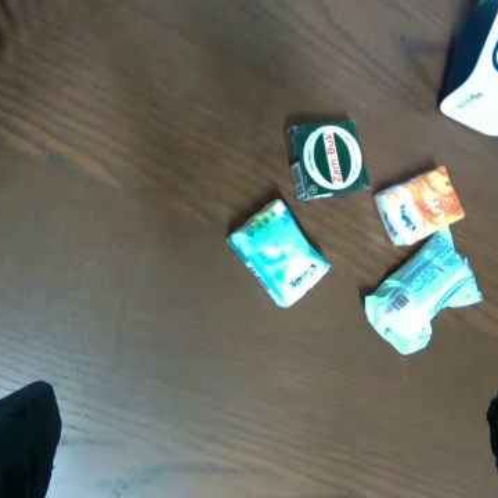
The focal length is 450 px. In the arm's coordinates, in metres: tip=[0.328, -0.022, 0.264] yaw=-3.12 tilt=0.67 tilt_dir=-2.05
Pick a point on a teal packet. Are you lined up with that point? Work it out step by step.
Teal packet: at (271, 246)
Where the gripper would land if lowered vertically: (141, 330)
Gap right in the picture ≈ 0.093 m
Gap up in the picture ≈ 0.066 m
Picture right, in the arm's axes = (cos(yaw), sin(yaw)) = (cos(-3.12), sin(-3.12)) = (-1.000, -0.022)
Picture up, in the arm's axes = (-sin(yaw), cos(yaw)) = (0.022, -1.000)
Move = gap right × picture right + gap up × picture up = 0.093 × (-1.000, -0.022) + 0.066 × (0.022, -1.000) = (-0.092, -0.068) m
New position = tip + move = (0.328, -0.022) + (-0.092, -0.068) = (0.236, -0.090) m
Length of the move = √((-0.092)² + (-0.068)²) = 0.114 m
Lined up (within 0.02 m)? 0.114 ≥ 0.02, so no
